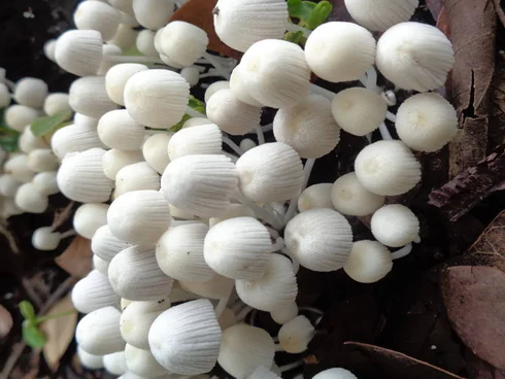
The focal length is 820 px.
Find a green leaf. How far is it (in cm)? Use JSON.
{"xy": [47, 124], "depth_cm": 16.2}
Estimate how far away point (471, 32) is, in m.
0.118
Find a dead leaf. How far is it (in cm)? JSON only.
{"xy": [473, 43], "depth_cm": 11.7}
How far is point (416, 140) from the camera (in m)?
0.110
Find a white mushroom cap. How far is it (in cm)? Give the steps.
Location: (200, 183)
Endpoints: (161, 184), (237, 182)
Span in pixels = sqrt((237 - 161)^2 + (184 - 182)^2) = 76 px
Physical span: about 1.0 cm
Depth = focal length * physical span / span in pixels = 820 * 1.0 / 76 = 10.8 cm
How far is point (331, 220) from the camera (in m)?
0.113
